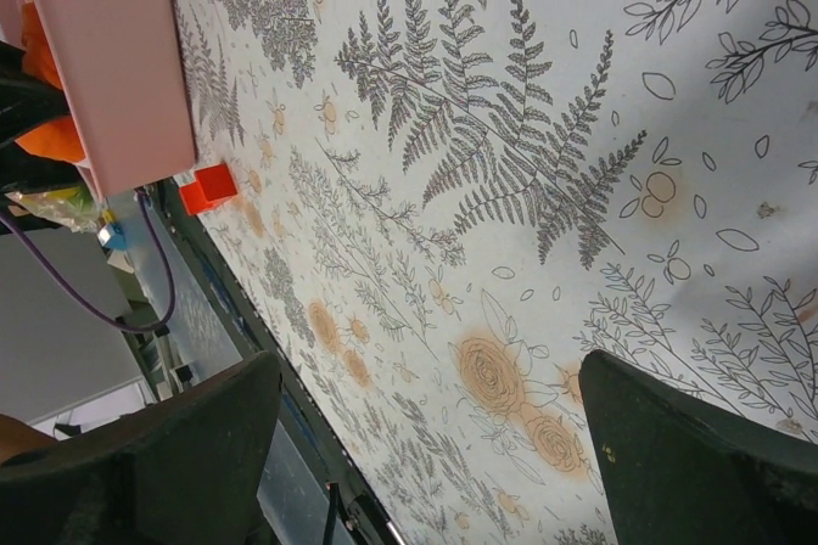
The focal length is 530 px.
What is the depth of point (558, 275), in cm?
18.9
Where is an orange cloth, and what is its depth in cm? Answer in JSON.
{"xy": [50, 140], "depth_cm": 38.4}
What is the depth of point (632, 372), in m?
0.121
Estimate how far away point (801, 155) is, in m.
0.118
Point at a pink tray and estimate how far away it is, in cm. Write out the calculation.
Position in the image: (111, 35)
Edges: (68, 99), (181, 69)
Size in pixels = sqrt((181 - 68)^2 + (99 - 69)^2) = 117 px
Actual size: about 8.3 cm
Distance = focal length * actual size / size in pixels = 530 * 8.3 / 117 = 37.6 cm
